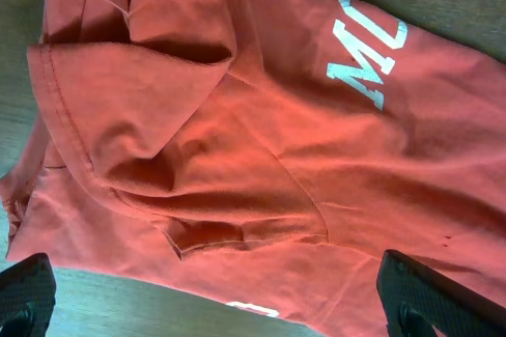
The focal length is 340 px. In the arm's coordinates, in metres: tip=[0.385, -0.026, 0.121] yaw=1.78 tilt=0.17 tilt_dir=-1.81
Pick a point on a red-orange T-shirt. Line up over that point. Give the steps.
Red-orange T-shirt: at (276, 138)
Spot straight below the gripper: (249, 128)
Offset right in the image: about 0.017 m
Offset up in the image: about -0.006 m
Image right, in the arm's axes = (cos(yaw), sin(yaw)) = (cos(1.78), sin(1.78)) = (-0.208, 0.978)
Image up, in the arm's axes = (-sin(yaw), cos(yaw)) = (-0.978, -0.208)
Move = offset right * image right + offset up * image up = 0.017 * (-0.208, 0.978) + (-0.006) * (-0.978, -0.208) = (0.002, 0.018) m
Goal = tip + move = (0.385, -0.026) + (0.002, 0.018) = (0.387, -0.008) m
Length of the move = sqrt(0.002^2 + 0.018^2) = 0.018 m
Lined up already (within 0.02 m)? 0.018 < 0.02, so yes
